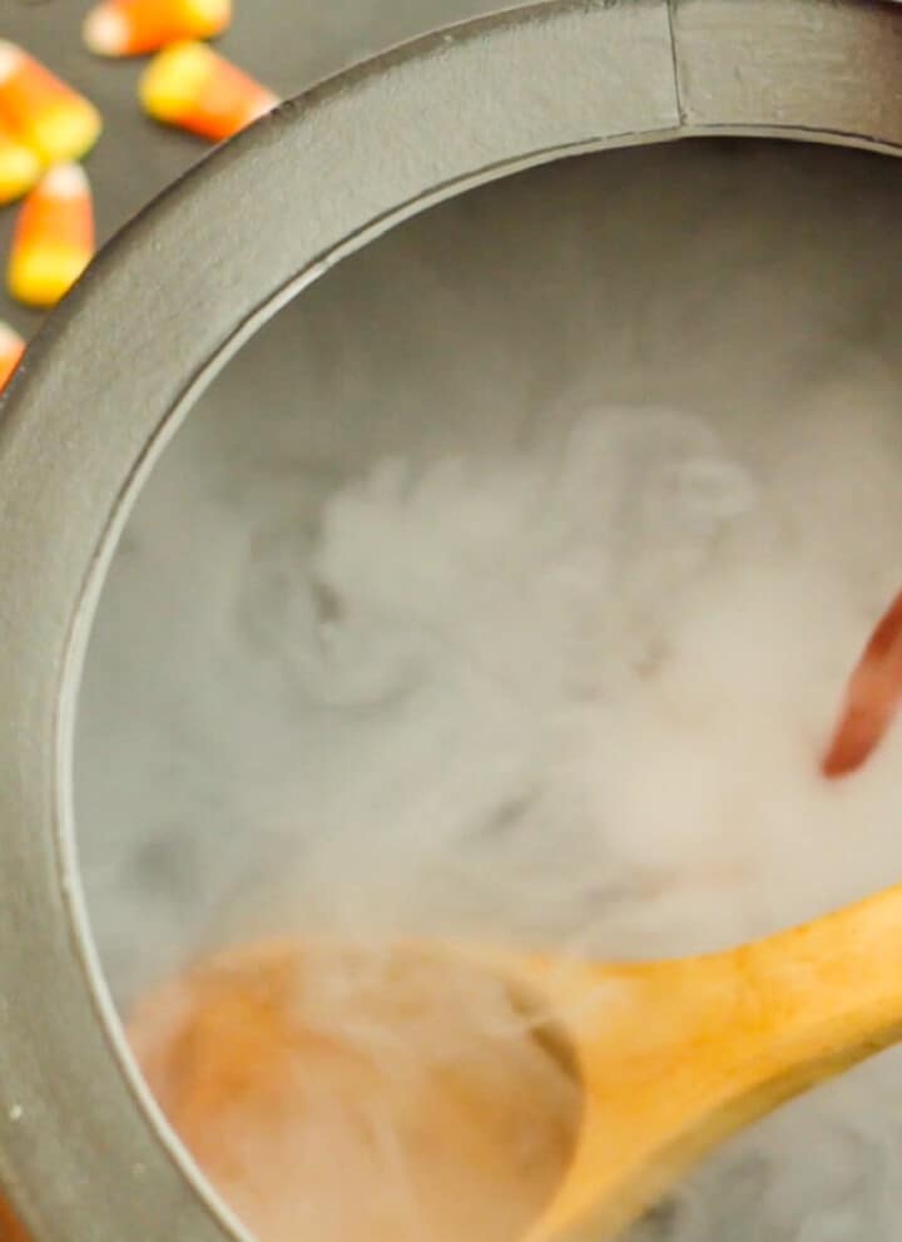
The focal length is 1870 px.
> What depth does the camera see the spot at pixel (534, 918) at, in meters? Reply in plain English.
The spot at pixel (534, 918) appears at a camera distance of 0.252 meters.
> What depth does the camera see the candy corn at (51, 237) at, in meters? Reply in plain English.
The candy corn at (51, 237) appears at a camera distance of 0.267 meters.
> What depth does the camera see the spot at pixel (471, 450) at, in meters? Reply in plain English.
The spot at pixel (471, 450) appears at a camera distance of 0.248 meters.
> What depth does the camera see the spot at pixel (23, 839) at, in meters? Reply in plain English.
The spot at pixel (23, 839) appears at a camera distance of 0.195 meters.
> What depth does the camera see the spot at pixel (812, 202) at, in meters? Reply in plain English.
The spot at pixel (812, 202) appears at a camera distance of 0.236 meters.
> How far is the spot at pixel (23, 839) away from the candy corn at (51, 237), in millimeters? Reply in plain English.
The 3D distance between the spot at pixel (23, 839) and the candy corn at (51, 237) comes to 106 millimeters.
